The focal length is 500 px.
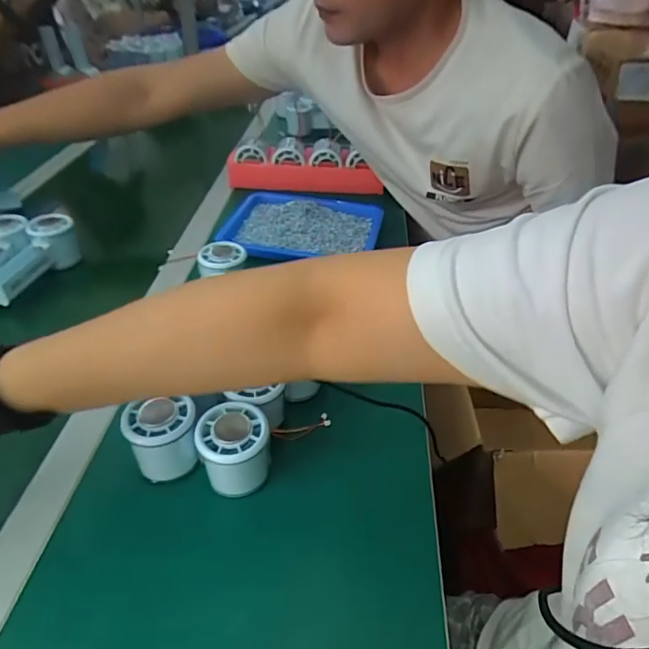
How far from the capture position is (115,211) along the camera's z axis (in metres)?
1.597

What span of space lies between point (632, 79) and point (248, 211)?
3.214 feet

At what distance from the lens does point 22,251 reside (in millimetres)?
659

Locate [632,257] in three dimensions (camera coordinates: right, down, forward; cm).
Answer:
(12.8, -2.8, 20.9)

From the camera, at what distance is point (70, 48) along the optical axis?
1445mm

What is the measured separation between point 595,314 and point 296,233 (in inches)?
21.13

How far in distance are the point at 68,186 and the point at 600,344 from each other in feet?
5.087

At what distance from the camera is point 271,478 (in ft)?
1.409

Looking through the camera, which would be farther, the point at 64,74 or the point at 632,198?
the point at 64,74

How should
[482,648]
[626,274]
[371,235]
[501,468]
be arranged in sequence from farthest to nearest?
[371,235]
[501,468]
[482,648]
[626,274]

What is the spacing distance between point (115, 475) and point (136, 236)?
1.440 metres

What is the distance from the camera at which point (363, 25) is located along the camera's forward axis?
55.0cm

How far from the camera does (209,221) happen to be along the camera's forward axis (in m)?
0.945

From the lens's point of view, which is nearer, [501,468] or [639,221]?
[639,221]

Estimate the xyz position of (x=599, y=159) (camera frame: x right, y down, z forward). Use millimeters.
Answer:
(317, -191, 580)

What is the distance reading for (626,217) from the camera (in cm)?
21.7

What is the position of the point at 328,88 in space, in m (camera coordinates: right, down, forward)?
(0.006, -0.341, 0.726)

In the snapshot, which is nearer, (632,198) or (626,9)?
(632,198)

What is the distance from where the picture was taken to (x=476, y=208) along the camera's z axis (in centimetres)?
73.0

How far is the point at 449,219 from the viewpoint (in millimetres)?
808

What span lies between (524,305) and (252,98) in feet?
2.392

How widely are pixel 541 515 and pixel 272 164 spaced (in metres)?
0.674

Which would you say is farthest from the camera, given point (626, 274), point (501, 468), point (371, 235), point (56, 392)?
point (371, 235)
